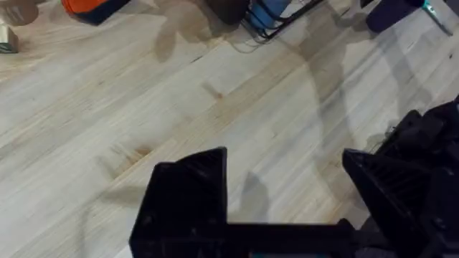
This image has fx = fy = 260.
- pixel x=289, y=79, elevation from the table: 0 mm.
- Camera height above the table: 448 mm.
